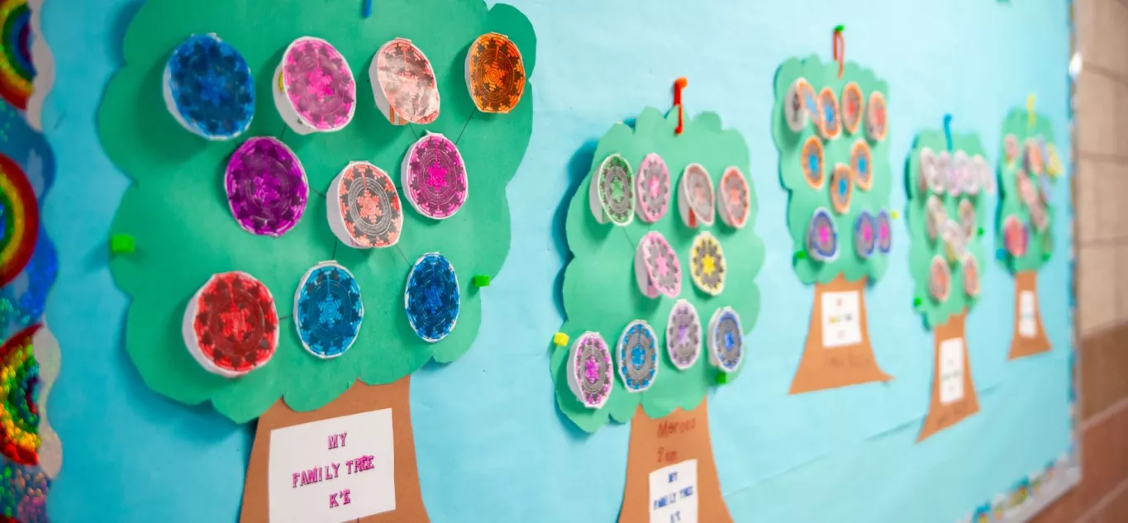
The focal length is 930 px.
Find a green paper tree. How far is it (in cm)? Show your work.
Location: (846, 268)
Edges: (816, 55), (843, 383)
Size in the image = sqrt((843 - 816)^2 + (383 - 55)^2) = 329 px
True size ≈ 54.7 cm
Distance = focal length * true size / size in the image = 930 * 54.7 / 329 = 154.6 cm
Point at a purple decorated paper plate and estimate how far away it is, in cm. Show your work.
Location: (265, 186)
Edges: (256, 138), (275, 235)
Size in the image = sqrt((275 - 256)^2 + (235 - 138)^2) = 99 px
True size ≈ 9.7 cm
Distance = focal length * true size / size in the image = 930 * 9.7 / 99 = 91.1 cm
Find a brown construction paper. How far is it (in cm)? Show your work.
Location: (969, 387)
Edges: (944, 429), (960, 311)
Size in the image = sqrt((960 - 944)^2 + (429 - 311)^2) = 119 px
True size ≈ 23.7 cm
Distance = focal length * true size / size in the image = 930 * 23.7 / 119 = 185.2 cm
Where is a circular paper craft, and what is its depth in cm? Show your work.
Location: (231, 325)
Edges: (227, 377), (235, 271)
Size in the image = sqrt((235 - 227)^2 + (377 - 271)^2) = 106 px
True size ≈ 10.0 cm
Distance = focal length * true size / size in the image = 930 * 10.0 / 106 = 87.7 cm
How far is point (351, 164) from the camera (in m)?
0.954
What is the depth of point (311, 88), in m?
0.920
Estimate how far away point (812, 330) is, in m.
1.511
